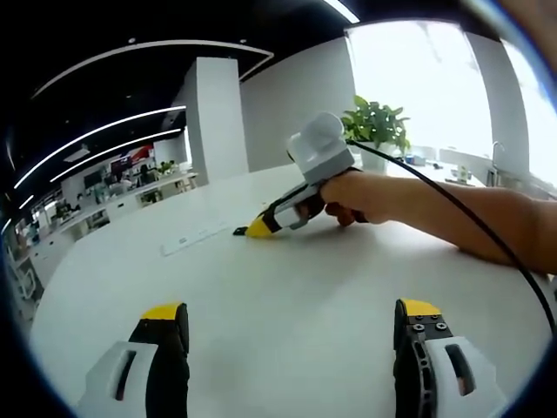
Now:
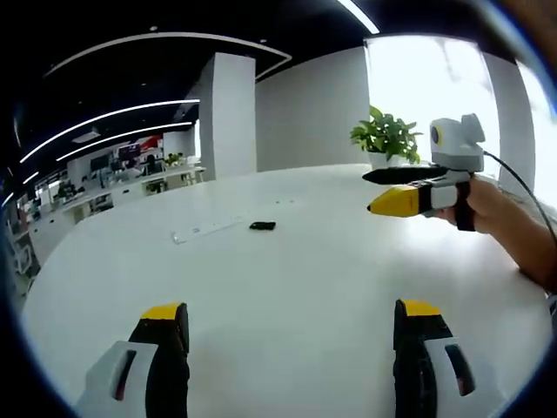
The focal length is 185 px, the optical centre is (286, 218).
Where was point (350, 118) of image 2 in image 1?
[337, 110]
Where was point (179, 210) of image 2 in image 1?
[169, 221]
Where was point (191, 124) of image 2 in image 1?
[180, 130]
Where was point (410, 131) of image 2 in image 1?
[397, 117]
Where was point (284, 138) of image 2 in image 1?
[273, 135]
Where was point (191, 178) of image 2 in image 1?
[184, 184]
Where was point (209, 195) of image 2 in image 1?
[198, 202]
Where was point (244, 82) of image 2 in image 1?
[228, 84]
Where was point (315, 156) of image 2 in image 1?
hidden
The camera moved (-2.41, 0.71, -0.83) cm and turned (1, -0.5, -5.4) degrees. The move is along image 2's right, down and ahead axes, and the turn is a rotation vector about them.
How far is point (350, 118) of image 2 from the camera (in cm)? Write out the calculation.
Match in image 1: (337, 110)
Lens distortion: too large to triangulate
Estimated depth ≈ 202.9 cm
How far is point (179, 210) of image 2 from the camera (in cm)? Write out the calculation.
Match in image 1: (169, 221)
Lens distortion: too large to triangulate
Estimated depth ≈ 42.3 cm
